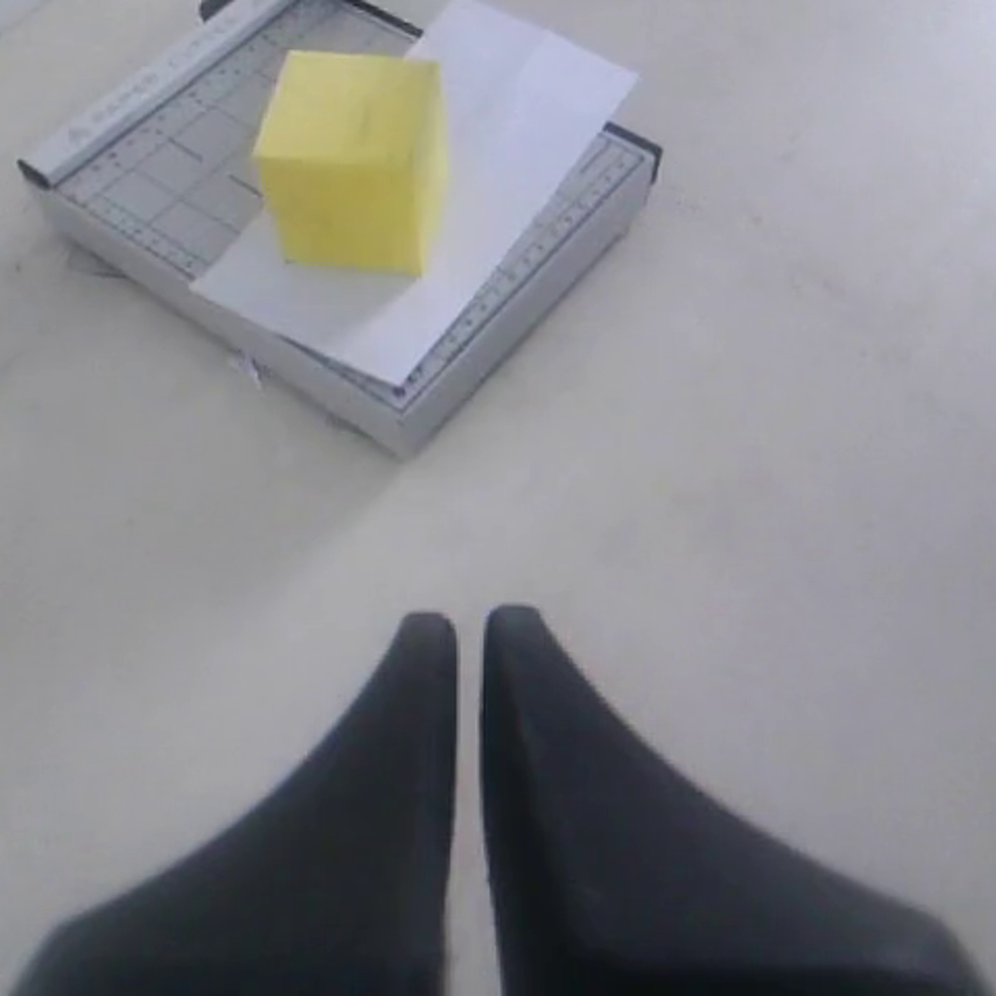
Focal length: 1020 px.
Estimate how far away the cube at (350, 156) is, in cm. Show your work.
True span ≈ 7.9 cm
Opposite edges: (338, 269), (361, 54)
Span in the image = √((361 - 338)² + (269 - 54)²) = 216 px
Distance from the camera = focal length · true span / span in the image = 1020 · 7.9 / 216 = 37.3 cm
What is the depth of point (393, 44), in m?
0.505
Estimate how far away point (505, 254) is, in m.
0.401
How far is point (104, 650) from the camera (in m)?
0.372
